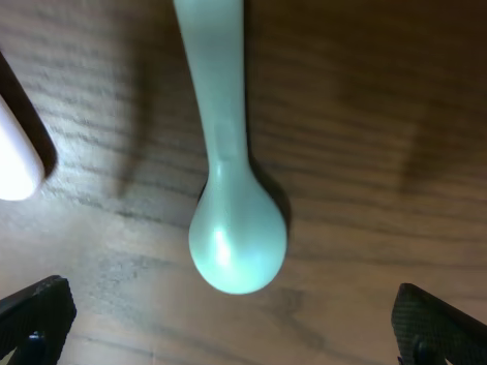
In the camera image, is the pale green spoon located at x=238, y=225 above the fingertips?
Yes.
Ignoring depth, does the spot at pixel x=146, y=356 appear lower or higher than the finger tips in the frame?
Lower.
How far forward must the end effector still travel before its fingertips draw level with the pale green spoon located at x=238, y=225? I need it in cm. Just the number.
2.6
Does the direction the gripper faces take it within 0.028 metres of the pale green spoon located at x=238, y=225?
Yes.
